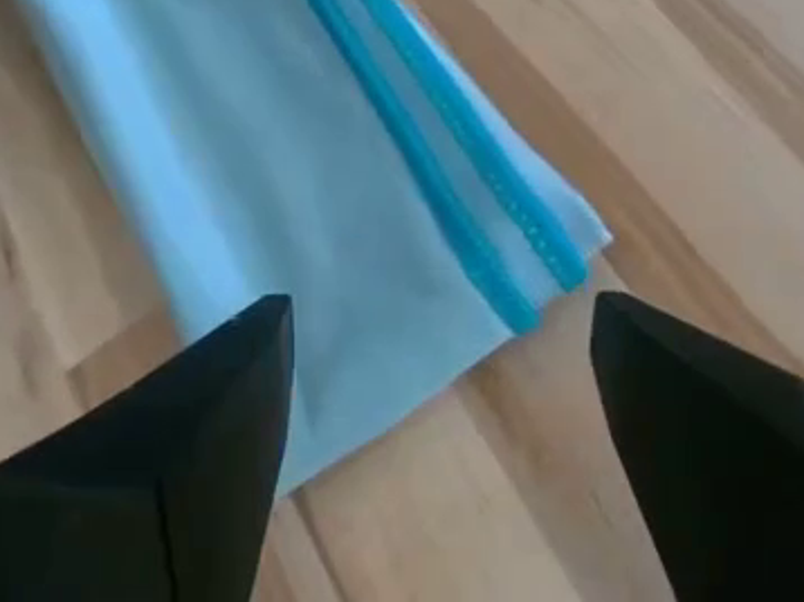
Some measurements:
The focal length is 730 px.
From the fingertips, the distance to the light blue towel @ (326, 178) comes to 3 in.
